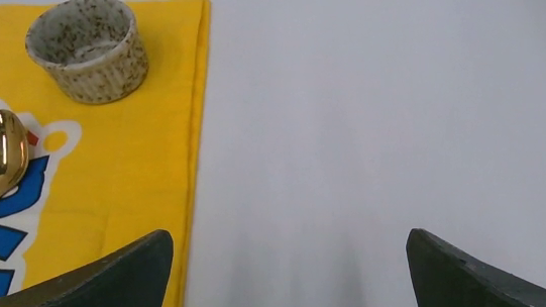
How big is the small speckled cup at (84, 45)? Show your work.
Real size ~ 7.7 cm
Endpoints: (70, 0), (102, 102)
Size in the image = sqrt((102 - 70)**2 + (102 - 0)**2) = 107 px
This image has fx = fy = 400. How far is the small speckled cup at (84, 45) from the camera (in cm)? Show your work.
Distance from the camera = focal length * real size / size in the image = 400 * 7.7 / 107 = 28.8 cm
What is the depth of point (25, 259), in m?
0.219
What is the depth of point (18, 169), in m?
0.243
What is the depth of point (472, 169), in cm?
24.9
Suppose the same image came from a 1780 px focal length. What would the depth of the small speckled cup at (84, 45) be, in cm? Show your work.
Distance from the camera = focal length * real size / size in the image = 1780 * 7.7 / 107 = 128.1 cm
